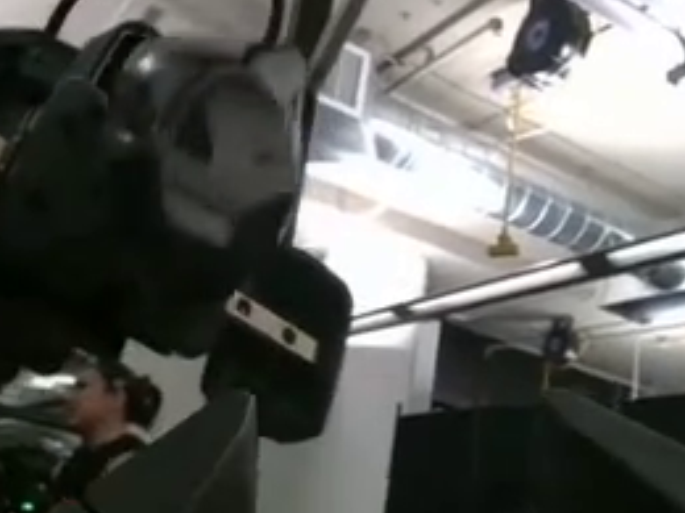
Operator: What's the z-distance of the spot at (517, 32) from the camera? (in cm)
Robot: 297.9 cm
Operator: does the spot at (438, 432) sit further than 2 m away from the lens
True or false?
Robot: true
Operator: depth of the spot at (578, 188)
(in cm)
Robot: 377.5 cm
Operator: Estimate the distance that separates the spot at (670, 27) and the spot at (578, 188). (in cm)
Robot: 146.6 cm
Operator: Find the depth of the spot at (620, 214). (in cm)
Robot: 382.8 cm
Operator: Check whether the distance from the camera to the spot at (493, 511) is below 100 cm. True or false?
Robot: false
